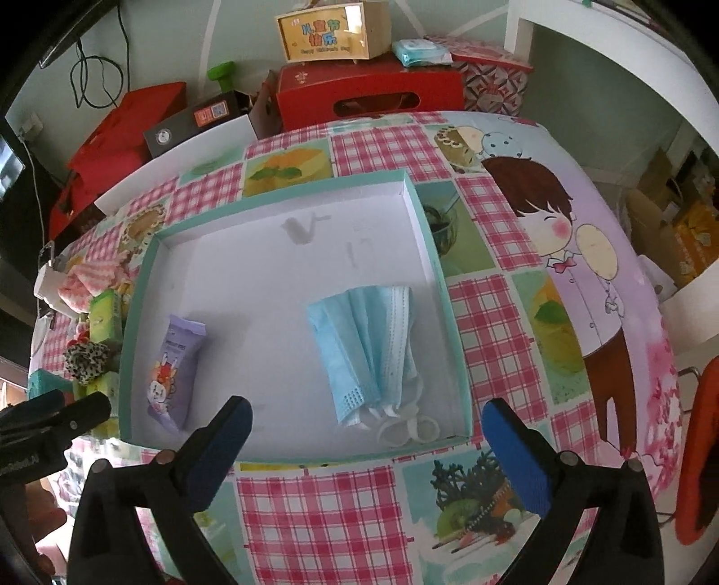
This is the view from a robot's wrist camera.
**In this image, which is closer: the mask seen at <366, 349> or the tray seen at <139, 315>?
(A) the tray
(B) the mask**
B

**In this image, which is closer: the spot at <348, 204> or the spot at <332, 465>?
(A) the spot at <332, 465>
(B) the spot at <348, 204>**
A

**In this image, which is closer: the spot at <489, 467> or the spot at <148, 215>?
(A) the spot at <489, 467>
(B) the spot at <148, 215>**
A

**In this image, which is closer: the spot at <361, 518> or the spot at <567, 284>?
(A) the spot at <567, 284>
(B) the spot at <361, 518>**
B

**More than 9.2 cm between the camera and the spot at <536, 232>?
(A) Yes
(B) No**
A

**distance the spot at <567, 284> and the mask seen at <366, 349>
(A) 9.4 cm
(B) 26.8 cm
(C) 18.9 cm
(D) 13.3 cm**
C

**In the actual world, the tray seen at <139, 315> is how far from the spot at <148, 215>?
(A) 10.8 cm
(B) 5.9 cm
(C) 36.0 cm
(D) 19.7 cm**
D

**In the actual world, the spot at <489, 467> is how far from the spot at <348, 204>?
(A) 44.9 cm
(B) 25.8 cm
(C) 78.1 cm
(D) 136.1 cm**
B

